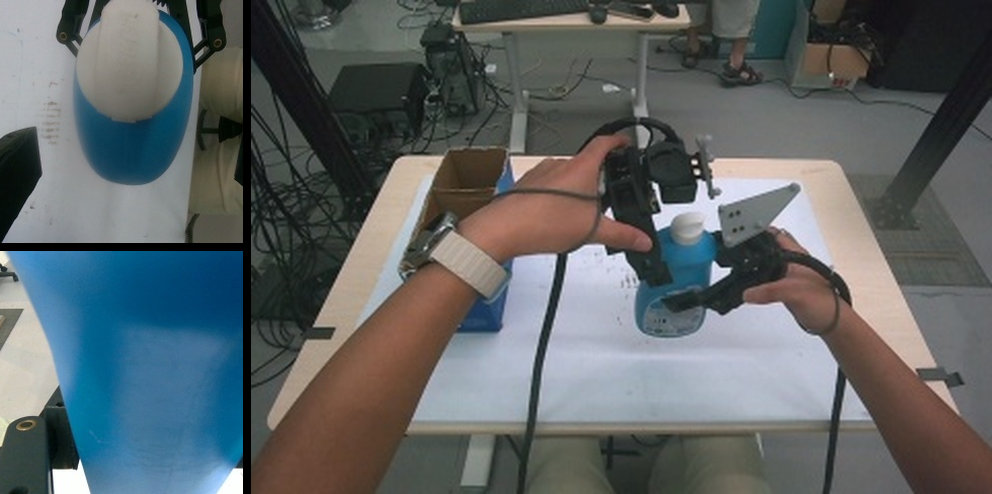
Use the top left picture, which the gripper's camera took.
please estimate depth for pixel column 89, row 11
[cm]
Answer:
36.7 cm.
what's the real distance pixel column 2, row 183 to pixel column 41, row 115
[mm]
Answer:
319 mm.
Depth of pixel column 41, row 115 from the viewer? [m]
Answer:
0.373 m.
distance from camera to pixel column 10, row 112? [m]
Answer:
0.377 m.
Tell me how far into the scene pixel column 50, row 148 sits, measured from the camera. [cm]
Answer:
37.1 cm.
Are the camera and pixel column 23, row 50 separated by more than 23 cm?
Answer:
Yes.
